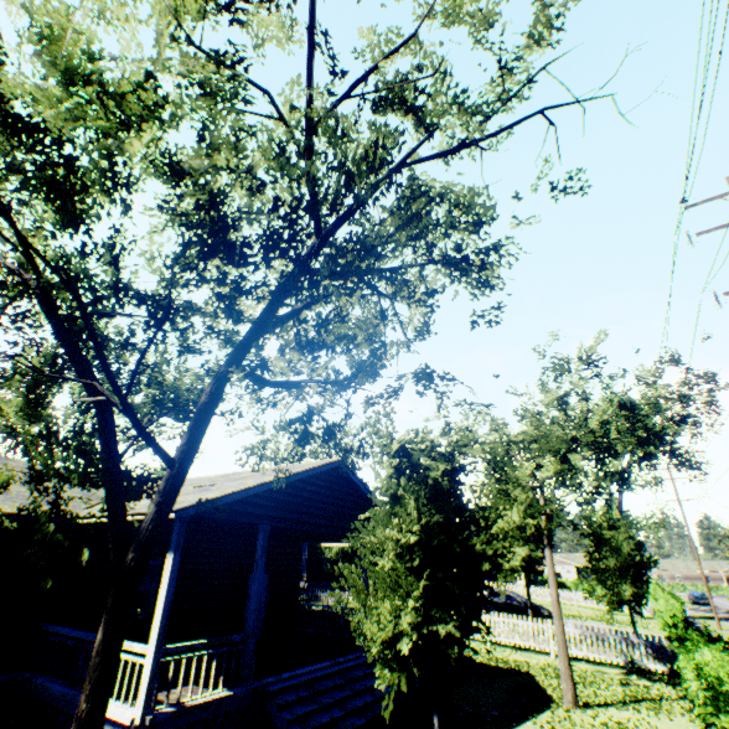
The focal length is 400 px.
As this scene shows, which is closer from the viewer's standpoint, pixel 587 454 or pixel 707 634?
pixel 587 454

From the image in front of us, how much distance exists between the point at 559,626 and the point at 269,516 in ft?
32.1

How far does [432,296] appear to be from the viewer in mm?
3757

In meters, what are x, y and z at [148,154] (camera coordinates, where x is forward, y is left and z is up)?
(3.23, 1.77, 1.71)

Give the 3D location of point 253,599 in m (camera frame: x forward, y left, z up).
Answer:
(9.46, 2.72, -5.74)

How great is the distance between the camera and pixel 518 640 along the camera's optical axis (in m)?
18.0

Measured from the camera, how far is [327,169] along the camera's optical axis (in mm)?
3702

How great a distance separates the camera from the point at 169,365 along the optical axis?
29308 mm

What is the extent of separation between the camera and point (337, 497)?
13188 millimetres

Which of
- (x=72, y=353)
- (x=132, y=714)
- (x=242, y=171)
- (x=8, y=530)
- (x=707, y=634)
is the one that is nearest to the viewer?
(x=242, y=171)

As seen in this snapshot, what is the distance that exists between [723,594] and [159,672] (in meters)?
111

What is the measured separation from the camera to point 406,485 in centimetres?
723

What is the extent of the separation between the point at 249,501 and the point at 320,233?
26.8ft

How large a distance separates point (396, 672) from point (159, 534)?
539cm

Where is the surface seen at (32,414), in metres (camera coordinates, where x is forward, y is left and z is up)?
(4.35, 3.75, -0.57)

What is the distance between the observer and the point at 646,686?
14061 mm

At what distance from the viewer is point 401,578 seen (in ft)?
23.2

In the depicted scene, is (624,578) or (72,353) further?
(624,578)

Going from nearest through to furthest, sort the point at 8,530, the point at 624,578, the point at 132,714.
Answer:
the point at 132,714
the point at 8,530
the point at 624,578

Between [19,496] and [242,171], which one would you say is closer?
[242,171]

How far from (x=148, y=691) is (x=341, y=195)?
8985mm

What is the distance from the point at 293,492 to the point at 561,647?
375 inches

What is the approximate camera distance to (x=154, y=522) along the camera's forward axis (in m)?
3.32
